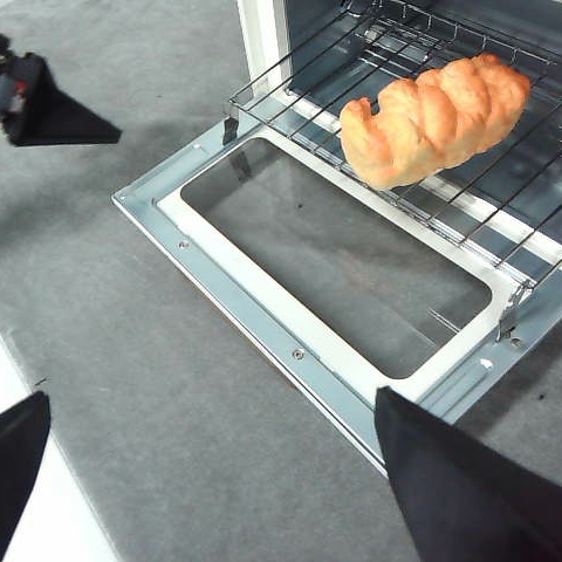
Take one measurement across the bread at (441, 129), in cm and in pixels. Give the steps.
True span ≈ 5.8 cm
Opposite edges: (420, 75), (456, 165)
Span in the image = sqrt((456 - 420)^2 + (165 - 75)^2) = 97 px
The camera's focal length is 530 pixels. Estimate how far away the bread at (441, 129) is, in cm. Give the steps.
Distance = focal length * true span / span in the image = 530 * 5.8 / 97 = 31.7 cm
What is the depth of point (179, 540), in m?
0.314
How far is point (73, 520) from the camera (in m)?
0.333
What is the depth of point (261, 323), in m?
0.354
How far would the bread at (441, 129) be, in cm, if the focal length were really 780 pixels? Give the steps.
Distance = focal length * true span / span in the image = 780 * 5.8 / 97 = 46.6 cm
